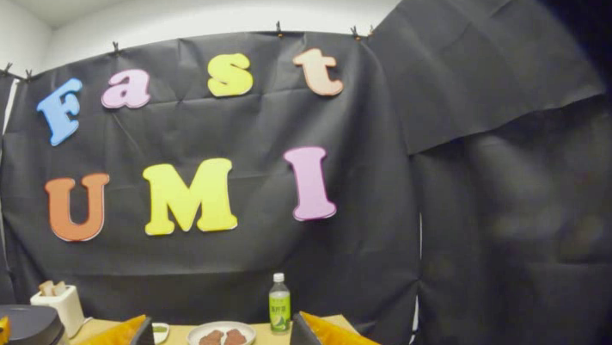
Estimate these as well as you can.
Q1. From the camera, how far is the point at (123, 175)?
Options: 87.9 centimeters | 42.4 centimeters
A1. 87.9 centimeters

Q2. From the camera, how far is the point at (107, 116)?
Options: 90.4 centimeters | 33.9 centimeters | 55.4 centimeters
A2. 90.4 centimeters

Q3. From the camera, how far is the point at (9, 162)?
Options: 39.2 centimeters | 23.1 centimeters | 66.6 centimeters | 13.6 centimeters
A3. 66.6 centimeters

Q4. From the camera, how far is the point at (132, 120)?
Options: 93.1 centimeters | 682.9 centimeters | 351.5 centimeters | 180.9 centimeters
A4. 93.1 centimeters

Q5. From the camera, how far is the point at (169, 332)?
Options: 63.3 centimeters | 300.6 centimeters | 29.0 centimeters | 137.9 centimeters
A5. 63.3 centimeters

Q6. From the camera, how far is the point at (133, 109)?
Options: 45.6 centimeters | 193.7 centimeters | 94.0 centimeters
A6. 94.0 centimeters

